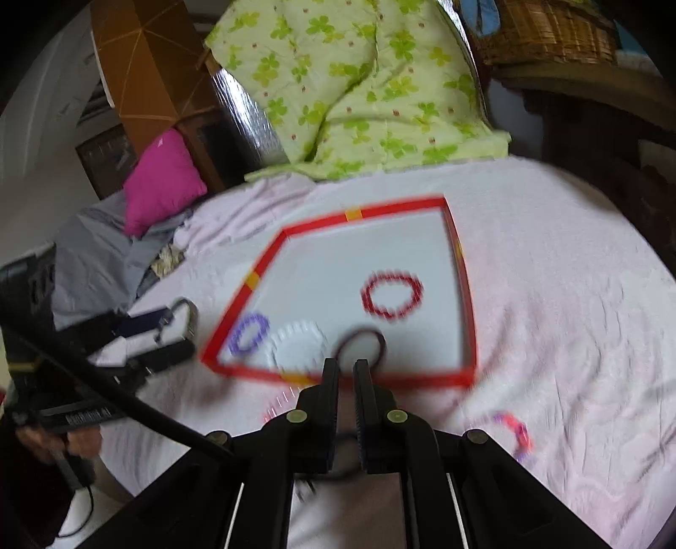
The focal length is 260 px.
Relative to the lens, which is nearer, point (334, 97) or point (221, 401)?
point (221, 401)

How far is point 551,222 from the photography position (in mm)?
260

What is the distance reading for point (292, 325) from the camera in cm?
27.5

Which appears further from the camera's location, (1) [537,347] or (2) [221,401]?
(2) [221,401]

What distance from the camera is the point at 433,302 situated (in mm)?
234

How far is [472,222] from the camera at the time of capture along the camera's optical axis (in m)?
0.315

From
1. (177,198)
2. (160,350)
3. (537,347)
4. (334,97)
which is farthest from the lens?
(177,198)

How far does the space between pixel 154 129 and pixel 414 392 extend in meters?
1.279

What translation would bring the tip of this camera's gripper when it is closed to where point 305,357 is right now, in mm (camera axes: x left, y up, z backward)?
(36, -19, -110)

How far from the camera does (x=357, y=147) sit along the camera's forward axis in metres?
0.689

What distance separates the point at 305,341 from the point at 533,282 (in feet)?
0.799

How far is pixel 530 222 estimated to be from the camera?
275 millimetres

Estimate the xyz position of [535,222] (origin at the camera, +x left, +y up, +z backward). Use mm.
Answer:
(-264, 103, -272)

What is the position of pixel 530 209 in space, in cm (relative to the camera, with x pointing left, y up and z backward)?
(-27.8, 13.1, -29.5)

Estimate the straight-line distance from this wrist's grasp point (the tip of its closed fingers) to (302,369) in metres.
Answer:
0.111

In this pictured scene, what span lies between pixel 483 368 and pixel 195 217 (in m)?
0.848

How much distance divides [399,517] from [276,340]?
20.6 centimetres

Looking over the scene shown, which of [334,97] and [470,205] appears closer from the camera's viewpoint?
[470,205]

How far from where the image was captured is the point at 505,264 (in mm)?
244

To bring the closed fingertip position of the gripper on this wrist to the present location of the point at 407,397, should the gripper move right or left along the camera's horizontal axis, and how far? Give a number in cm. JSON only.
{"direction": "right", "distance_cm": 4.8}

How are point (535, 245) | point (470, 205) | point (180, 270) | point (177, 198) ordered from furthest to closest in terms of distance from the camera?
point (177, 198) > point (180, 270) > point (470, 205) > point (535, 245)

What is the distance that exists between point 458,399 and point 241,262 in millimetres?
419

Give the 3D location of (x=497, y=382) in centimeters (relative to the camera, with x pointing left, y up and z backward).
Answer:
(-11.6, -6.3, -16.1)

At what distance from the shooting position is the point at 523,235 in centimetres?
26.3

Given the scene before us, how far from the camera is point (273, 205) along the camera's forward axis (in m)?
0.598

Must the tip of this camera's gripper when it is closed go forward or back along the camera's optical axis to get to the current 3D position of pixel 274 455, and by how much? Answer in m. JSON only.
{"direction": "back", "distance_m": 0.068}

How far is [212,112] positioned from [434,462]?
1.280 meters
